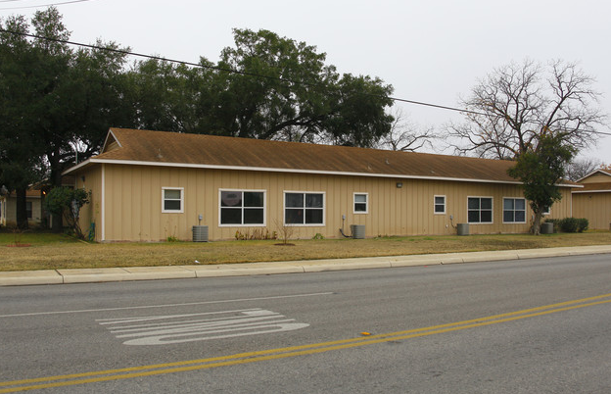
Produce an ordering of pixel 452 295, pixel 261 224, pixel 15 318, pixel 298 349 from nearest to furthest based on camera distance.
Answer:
pixel 298 349, pixel 15 318, pixel 452 295, pixel 261 224

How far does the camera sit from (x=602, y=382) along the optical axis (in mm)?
5237

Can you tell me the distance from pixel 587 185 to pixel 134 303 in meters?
41.0

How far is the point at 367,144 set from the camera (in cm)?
4500

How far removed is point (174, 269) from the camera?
555 inches

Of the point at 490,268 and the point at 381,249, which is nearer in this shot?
the point at 490,268

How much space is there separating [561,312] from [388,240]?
15913 mm

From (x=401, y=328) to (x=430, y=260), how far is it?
10.4m

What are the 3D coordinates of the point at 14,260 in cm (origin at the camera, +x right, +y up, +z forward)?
(-771, -167, 1431)

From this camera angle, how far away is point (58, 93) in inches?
1160

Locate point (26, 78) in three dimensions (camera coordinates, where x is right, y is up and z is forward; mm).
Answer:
(-15343, 6500, 29758)

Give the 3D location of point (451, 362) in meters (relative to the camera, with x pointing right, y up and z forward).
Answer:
(1.59, -1.79, 5.85)

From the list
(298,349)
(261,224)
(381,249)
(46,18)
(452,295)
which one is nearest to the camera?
(298,349)

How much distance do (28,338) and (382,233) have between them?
21.6 metres

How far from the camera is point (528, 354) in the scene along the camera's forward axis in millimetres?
6206

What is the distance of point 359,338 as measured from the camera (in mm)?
6850

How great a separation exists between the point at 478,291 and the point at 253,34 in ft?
117

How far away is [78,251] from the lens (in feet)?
55.8

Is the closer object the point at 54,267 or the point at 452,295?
the point at 452,295

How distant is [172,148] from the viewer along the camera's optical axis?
23.6 meters

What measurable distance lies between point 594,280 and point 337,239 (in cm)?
1338

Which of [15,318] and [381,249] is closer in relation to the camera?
[15,318]

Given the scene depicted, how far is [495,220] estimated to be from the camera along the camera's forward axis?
3128 centimetres
